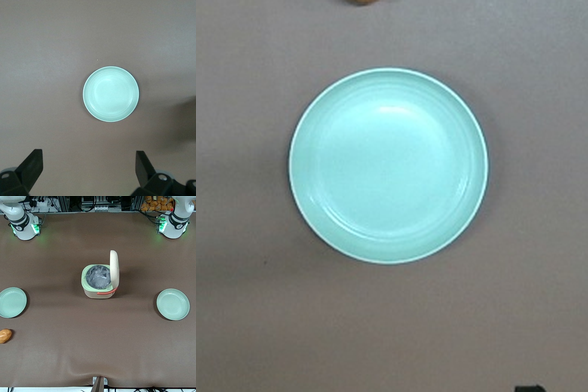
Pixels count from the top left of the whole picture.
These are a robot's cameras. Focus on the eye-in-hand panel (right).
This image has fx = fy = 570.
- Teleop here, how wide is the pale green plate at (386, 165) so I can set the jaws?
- 20.1 cm.
